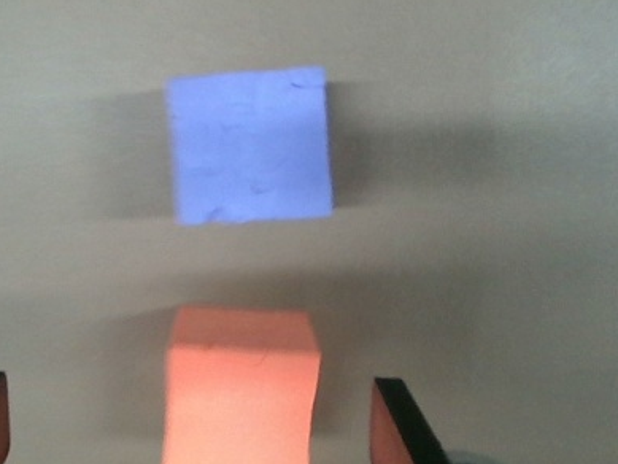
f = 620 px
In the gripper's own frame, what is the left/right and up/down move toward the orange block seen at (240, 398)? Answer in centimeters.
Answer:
Right 1.5 centimeters and down 3.6 centimeters
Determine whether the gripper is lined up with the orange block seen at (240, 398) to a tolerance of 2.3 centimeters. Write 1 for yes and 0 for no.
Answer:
0
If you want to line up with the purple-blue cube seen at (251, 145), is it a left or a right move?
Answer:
Right
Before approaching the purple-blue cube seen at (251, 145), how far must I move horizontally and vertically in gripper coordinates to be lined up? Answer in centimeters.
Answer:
Right 1.9 centimeters and up 6.8 centimeters
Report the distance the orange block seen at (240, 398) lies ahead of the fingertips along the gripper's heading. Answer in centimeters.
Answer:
About 8.6 centimeters
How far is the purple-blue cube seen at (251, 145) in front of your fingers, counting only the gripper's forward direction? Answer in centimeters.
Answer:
About 8.3 centimeters
